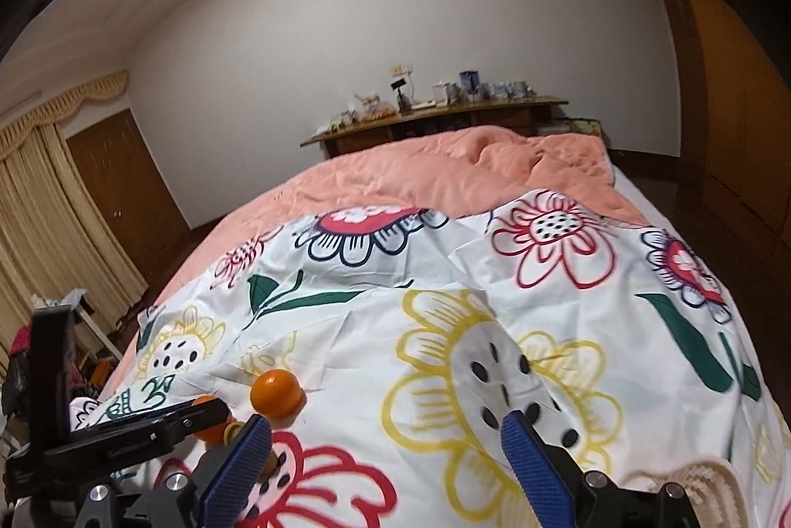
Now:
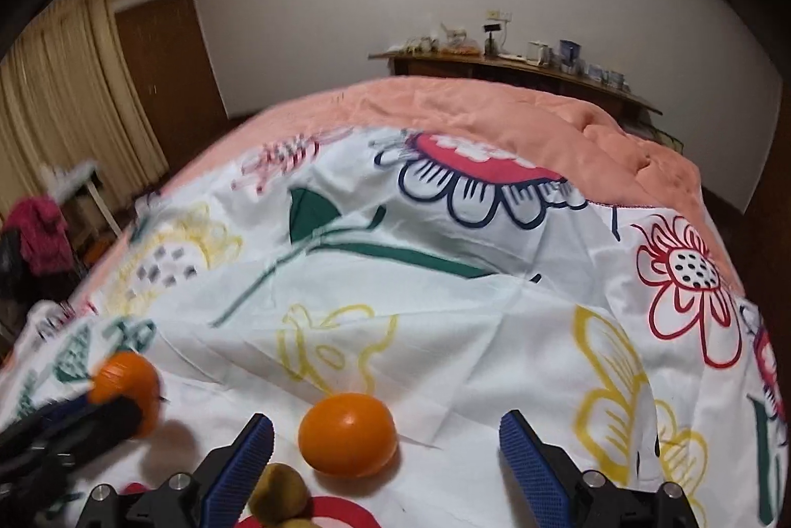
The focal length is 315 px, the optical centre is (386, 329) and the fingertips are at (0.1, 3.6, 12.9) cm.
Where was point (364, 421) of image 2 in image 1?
[278, 379]
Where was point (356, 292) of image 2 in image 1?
[283, 329]
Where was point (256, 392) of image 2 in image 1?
[231, 390]
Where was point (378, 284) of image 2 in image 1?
[294, 319]
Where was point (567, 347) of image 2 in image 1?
[395, 313]
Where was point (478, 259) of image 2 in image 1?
[365, 286]
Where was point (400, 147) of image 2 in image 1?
[310, 230]
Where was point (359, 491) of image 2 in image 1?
[287, 424]
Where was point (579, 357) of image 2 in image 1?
[403, 316]
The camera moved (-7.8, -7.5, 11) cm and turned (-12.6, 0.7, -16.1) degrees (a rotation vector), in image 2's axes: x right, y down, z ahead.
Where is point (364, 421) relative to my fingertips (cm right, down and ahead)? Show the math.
In image 1: (278, 379)
Lens distortion: small
Without the rotation = (278, 379) rotated by (12.6, -0.7, 16.1) degrees = (274, 278)
Parallax in y = 278 − 421 = -143 px
Pixels from centre = 278 − 329 = -51 px
Depth = (focal length × move down − pixels from centre × move ahead) ÷ parallax = (315 × (-7.5) − (-51) × 11) ÷ (-143) = (-2362.5 − (-561)) ÷ (-143) = -1801.5 ÷ (-143) = 12.6 cm
Right of the camera = (x − centre x) × depth ÷ focal length = (364 − 386) × 12.6 ÷ 315 = -0.9 cm
Down from the camera = (y − centre y) × depth ÷ focal length = (421 − 329) × 12.6 ÷ 315 = 3.7 cm
Offset = (right, down, depth) − fingertips = (-0.9, 3.7, 12.6) − (0.1, 3.6, 12.9) = (-1.0, 0.1, -0.3) cm
Between the fingers? yes
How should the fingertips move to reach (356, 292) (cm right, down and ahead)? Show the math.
In image 1: (283, 329)
Lens distortion: too large to triangulate
Depth by eye ≈ 18.5 cm
Right of the camera = (x − centre x) × depth ÷ focal length = (356 − 386) × 18.5 ÷ 315 = -1.8 cm
Down from the camera = (y − centre y) × depth ÷ focal length = (292 − 329) × 18.5 ÷ 315 = -2.2 cm
Offset = (right, down, depth) − fingertips = (-1.8, -2.2, 18.5) − (0.1, 3.6, 12.9) = (-1.9, -5.8, 5.6) cm
Between the fingers? no
